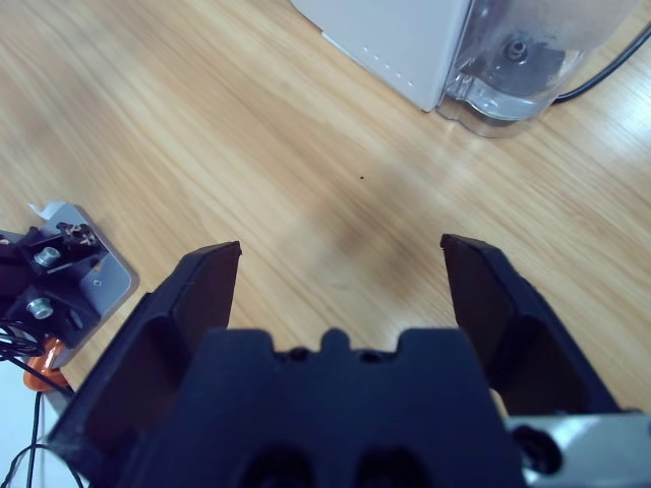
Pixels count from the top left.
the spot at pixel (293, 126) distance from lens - 0.264 metres.
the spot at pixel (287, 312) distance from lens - 0.242 metres.
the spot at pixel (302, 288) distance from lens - 0.243 metres.
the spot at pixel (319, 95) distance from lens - 0.265 metres.
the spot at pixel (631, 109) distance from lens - 0.228 metres.
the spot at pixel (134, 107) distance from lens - 0.289 metres.
